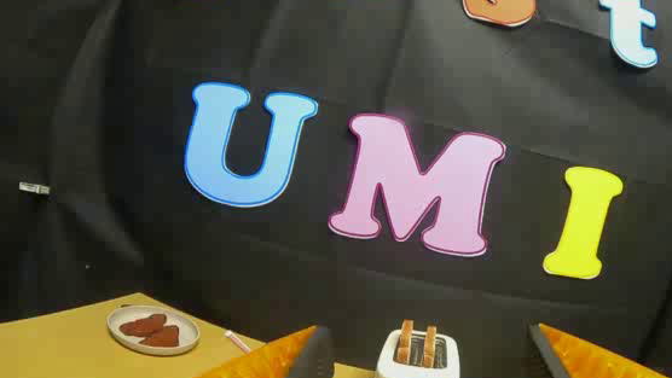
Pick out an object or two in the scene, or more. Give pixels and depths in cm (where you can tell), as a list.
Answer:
- wooden table (13, 372)
- plate (152, 330): 73.3 cm

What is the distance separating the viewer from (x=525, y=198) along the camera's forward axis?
77.7 centimetres

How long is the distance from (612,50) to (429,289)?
812 mm

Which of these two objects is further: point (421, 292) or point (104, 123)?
point (104, 123)

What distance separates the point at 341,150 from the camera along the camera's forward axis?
0.854 m

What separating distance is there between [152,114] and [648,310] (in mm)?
1392

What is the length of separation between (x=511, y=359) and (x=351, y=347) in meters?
0.367

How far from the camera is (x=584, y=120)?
30.01 inches

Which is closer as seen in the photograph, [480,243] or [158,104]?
[480,243]

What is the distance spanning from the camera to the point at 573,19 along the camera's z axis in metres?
0.778

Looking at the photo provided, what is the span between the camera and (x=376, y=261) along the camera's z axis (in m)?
0.827

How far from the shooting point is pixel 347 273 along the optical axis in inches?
33.01

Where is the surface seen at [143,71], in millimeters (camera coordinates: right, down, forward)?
(-567, -357, 984)

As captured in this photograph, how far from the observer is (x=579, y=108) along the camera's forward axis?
0.766 metres

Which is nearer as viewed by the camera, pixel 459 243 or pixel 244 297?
pixel 459 243

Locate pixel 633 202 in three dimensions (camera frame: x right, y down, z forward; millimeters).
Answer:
(678, 45, 727)

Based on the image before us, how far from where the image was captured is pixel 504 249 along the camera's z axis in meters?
0.778

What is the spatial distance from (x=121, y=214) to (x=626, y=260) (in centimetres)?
129.3
